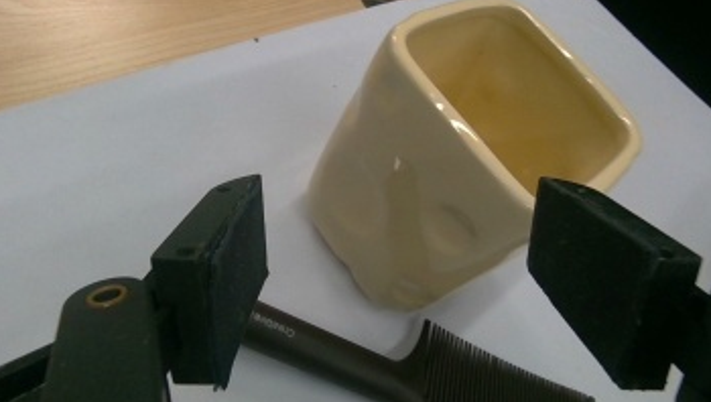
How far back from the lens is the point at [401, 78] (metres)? 0.14 metres
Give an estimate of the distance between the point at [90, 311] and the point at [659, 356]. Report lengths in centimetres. 9 centimetres
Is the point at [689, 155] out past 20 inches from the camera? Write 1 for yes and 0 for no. 0
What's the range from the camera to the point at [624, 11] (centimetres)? 55 centimetres
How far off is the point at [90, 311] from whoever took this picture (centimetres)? 6 centimetres
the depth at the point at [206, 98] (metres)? 0.24 metres
